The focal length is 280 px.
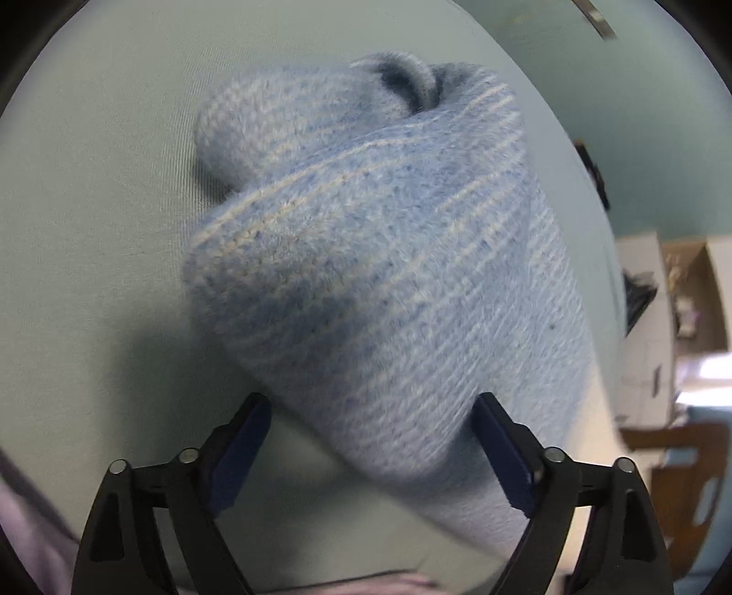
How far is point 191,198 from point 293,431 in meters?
0.114

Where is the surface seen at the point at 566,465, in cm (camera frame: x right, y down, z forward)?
(5.6, 4.2, 5.7)

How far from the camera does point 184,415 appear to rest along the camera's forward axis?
9.2 cm

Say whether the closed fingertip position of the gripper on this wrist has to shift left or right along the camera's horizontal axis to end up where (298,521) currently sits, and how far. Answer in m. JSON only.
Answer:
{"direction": "left", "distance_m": 0.036}

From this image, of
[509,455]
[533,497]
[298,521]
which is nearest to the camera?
[533,497]

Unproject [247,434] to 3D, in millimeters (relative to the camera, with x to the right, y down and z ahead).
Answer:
(-41, 39, 81)

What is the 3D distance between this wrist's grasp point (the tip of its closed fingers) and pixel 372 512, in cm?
7.6

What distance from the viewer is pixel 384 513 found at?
137 millimetres

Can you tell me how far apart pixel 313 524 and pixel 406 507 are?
60 millimetres

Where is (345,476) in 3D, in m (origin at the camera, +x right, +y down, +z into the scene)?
(-0.013, 0.080, 0.126)

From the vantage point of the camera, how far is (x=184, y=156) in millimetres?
96

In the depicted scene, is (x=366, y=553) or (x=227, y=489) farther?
(x=366, y=553)

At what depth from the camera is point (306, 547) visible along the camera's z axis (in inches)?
4.39

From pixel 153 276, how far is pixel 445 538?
24.6 cm

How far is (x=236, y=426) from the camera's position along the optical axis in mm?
78

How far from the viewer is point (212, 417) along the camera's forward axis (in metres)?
0.098

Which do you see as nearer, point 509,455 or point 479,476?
point 509,455

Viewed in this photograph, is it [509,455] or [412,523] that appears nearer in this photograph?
[509,455]

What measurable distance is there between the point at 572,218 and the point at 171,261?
0.481 meters

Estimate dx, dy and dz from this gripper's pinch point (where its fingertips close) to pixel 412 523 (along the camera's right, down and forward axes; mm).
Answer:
(27, 98, 16)

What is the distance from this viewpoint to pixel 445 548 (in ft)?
0.523

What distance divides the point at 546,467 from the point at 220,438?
0.095 meters

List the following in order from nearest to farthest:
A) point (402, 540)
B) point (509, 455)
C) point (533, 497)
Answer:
1. point (533, 497)
2. point (509, 455)
3. point (402, 540)

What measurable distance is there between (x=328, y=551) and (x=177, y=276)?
0.525 ft

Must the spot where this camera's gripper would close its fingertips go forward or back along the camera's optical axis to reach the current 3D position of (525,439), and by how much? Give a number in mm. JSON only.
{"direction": "back", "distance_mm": 55}

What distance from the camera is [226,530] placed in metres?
0.092

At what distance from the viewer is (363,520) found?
12.9 centimetres
